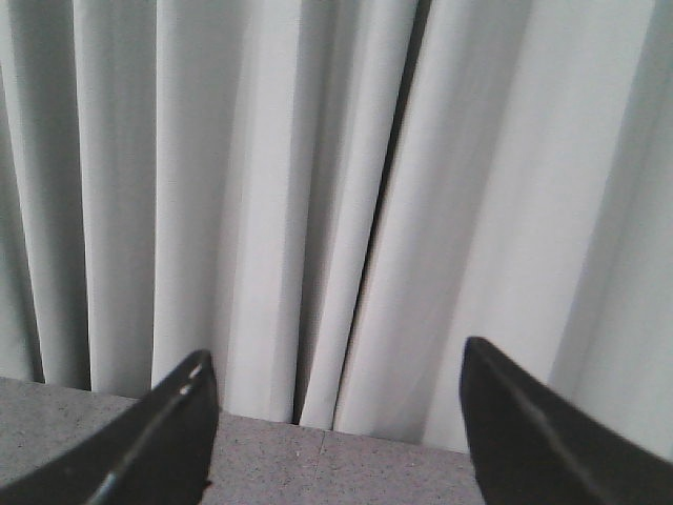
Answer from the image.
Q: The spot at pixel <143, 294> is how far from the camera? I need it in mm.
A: roughly 677 mm
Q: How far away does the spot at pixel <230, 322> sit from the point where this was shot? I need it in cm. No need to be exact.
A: roughly 66 cm
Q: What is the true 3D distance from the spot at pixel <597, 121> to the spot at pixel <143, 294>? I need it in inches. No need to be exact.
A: roughly 22 in
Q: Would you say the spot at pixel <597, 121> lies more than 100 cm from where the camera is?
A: no
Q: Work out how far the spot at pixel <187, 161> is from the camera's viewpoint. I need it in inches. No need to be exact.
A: roughly 23 in
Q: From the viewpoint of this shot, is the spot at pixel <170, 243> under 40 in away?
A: yes
